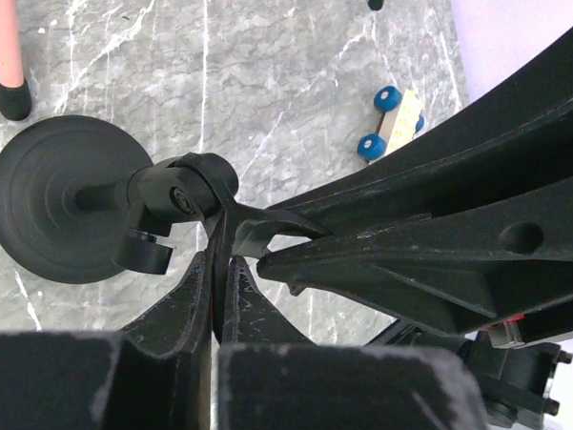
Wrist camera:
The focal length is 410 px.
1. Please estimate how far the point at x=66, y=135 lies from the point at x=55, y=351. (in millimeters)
about 269 millimeters
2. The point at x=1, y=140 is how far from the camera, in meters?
about 0.245 meters
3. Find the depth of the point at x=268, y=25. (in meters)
about 0.383 meters
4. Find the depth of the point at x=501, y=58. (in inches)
about 23.5 inches
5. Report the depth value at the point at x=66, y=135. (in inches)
about 10.2 inches
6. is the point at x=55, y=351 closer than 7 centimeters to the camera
yes
